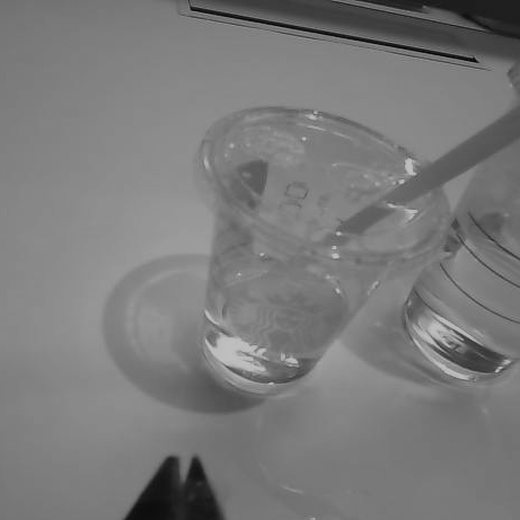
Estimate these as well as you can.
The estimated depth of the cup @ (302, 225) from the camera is 21 centimetres.
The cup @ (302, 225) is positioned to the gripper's right.
